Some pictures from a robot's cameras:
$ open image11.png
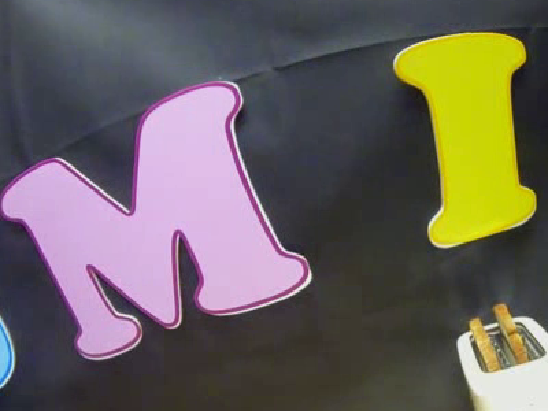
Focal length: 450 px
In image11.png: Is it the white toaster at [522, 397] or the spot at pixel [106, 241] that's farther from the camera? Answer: the spot at pixel [106, 241]
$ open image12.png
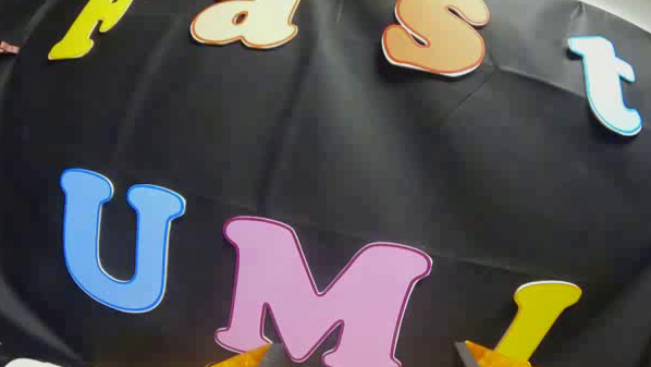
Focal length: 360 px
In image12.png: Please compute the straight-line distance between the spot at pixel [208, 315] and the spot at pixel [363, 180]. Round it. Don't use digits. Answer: forty centimetres
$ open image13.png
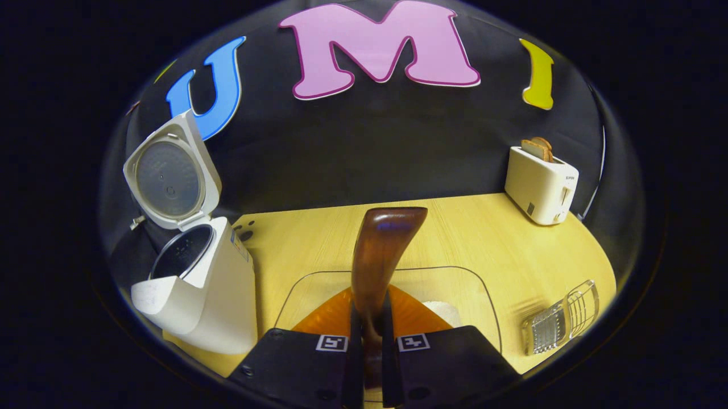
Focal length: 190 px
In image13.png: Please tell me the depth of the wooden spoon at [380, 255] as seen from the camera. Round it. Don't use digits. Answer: eight centimetres
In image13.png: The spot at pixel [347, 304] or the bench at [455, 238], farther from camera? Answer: the bench at [455, 238]
